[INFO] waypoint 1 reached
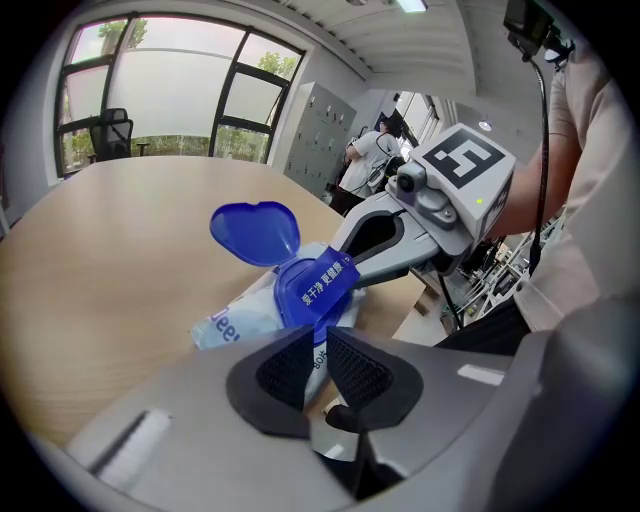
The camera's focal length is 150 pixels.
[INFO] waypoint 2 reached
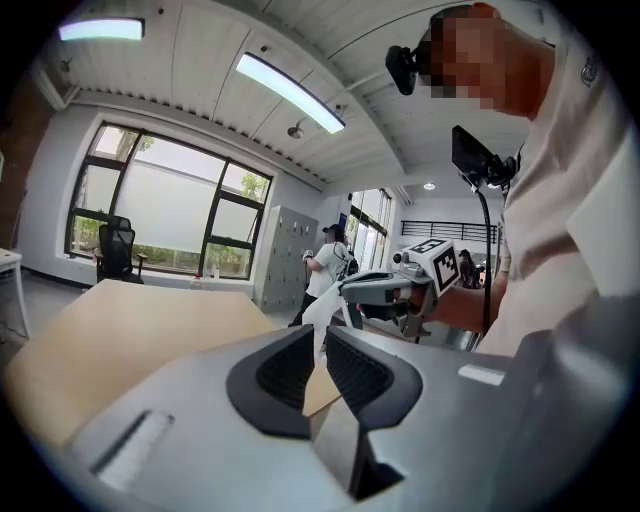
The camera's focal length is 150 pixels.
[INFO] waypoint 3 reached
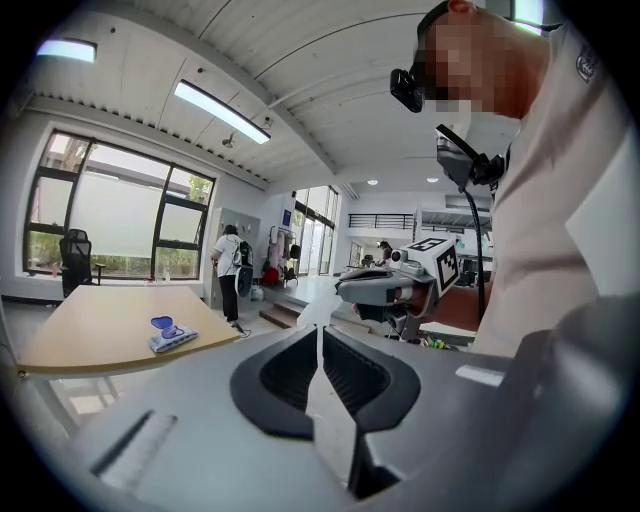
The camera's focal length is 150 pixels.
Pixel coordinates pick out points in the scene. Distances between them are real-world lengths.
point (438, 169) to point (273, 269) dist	4.169 m.
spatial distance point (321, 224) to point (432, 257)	5.755 m.
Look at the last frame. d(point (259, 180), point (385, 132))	3.100 m.
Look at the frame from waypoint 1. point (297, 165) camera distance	2.155 m.
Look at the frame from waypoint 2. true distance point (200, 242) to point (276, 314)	1.980 m.
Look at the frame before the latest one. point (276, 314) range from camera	2.655 m.
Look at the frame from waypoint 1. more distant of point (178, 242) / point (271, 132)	Point (271, 132).
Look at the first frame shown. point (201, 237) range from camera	0.213 m.
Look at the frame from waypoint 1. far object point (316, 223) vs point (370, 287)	Point (316, 223).
